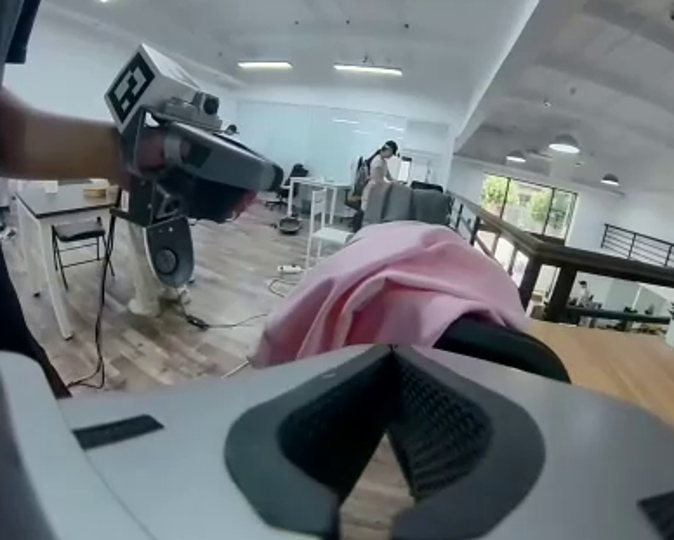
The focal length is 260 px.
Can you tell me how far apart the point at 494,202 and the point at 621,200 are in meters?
3.154

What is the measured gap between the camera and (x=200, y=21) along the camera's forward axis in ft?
12.620

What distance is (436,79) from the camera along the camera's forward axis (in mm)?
4031

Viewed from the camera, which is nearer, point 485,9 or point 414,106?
point 485,9

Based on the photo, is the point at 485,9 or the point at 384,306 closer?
the point at 384,306

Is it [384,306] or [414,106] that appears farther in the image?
[414,106]

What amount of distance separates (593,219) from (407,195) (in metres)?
6.213

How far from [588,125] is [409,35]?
173.63 inches

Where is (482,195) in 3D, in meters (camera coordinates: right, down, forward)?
(3.222, -1.617, 5.132)

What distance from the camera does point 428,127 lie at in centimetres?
453.2

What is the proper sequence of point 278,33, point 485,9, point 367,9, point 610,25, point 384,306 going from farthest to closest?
point 278,33, point 367,9, point 485,9, point 610,25, point 384,306

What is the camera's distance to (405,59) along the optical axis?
405.0 centimetres

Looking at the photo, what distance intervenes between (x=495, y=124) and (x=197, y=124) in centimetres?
630.6

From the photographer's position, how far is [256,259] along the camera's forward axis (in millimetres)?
3109

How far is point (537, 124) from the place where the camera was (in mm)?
4051

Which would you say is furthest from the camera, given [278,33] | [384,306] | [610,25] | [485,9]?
[278,33]

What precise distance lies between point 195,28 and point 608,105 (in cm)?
873.2

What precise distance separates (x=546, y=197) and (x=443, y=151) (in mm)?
2643

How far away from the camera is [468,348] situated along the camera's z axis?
14.9 cm

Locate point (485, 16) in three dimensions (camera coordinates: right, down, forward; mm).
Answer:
(1903, -3474, 2206)

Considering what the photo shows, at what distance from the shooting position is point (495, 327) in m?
0.150

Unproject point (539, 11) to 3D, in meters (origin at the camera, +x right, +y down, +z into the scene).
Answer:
(0.928, -1.237, 0.645)

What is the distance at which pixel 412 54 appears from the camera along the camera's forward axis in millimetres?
3842
